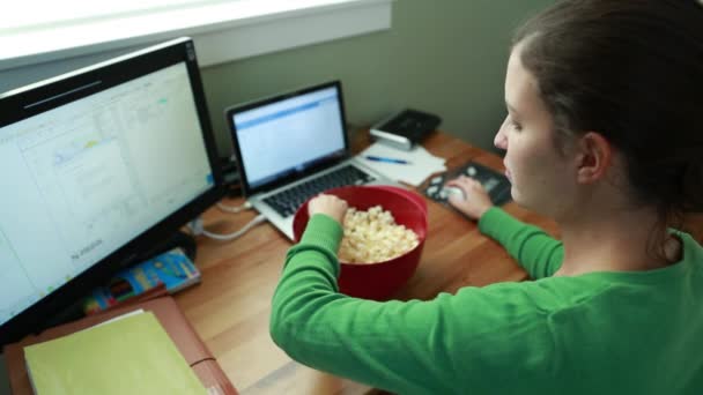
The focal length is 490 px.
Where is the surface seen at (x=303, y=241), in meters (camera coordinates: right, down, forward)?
(-0.08, 0.07, 0.77)

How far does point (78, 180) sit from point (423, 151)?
84 centimetres

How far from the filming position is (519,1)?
5.79 feet

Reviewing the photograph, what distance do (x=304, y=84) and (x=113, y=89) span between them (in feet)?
2.01

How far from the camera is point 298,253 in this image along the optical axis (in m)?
0.75

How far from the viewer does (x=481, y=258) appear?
94cm

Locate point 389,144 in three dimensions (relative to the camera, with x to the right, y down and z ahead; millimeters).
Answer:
(103, -144, 1339)

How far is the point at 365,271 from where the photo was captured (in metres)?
0.78

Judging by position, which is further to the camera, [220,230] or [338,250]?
[220,230]

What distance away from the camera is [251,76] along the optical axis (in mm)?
1209

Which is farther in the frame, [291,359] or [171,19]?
[171,19]

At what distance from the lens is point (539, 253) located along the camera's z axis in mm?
888

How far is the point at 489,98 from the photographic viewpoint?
1907mm

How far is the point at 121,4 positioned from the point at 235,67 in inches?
10.6

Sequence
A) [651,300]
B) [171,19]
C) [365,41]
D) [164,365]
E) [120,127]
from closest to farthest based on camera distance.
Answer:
1. [651,300]
2. [164,365]
3. [120,127]
4. [171,19]
5. [365,41]

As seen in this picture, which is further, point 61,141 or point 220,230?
point 220,230

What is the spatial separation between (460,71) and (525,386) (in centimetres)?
136

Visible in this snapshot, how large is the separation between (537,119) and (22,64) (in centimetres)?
85

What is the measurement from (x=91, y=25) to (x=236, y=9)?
12.2 inches

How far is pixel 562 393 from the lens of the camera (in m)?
0.55

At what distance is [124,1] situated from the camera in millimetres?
1005

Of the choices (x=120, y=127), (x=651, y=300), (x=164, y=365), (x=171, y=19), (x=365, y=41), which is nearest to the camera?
(x=651, y=300)

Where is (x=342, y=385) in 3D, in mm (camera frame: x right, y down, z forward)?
(-12, 269, 703)
